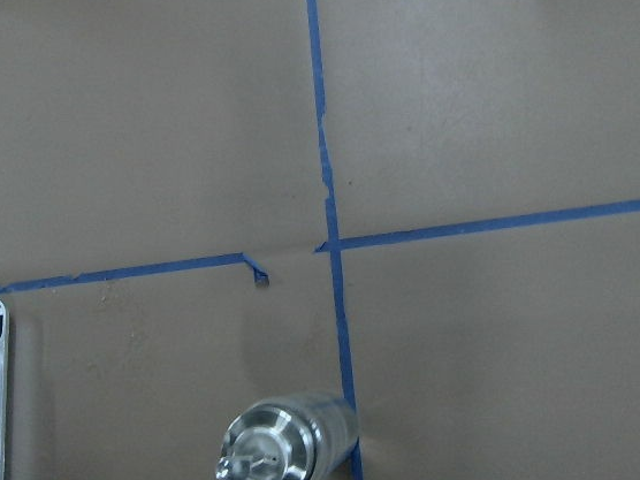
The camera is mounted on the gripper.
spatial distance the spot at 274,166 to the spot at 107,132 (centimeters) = 18.8
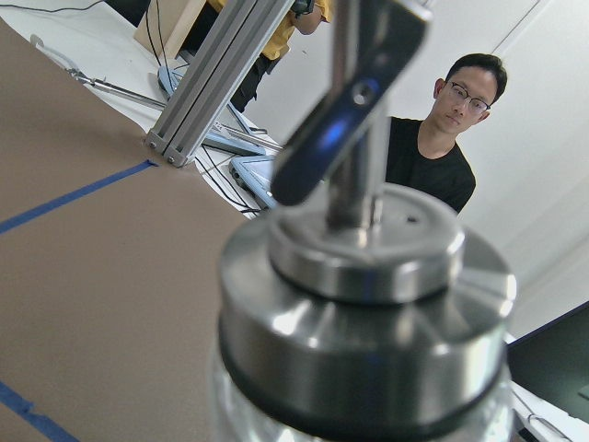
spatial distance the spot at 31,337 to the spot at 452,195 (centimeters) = 134.6
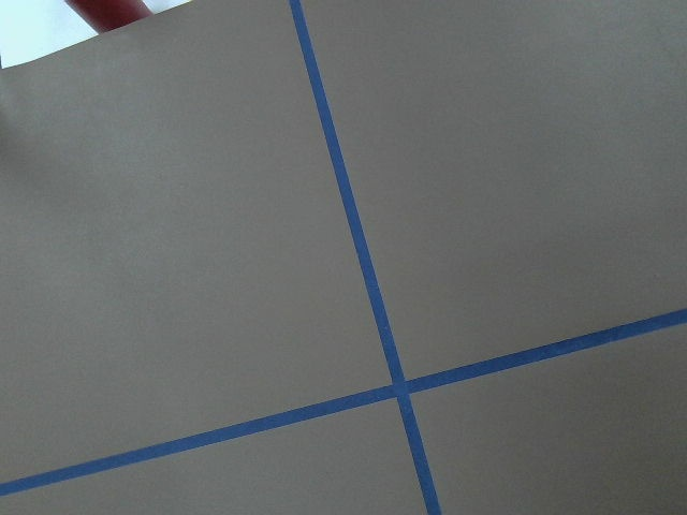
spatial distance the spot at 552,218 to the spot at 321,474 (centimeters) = 27.0
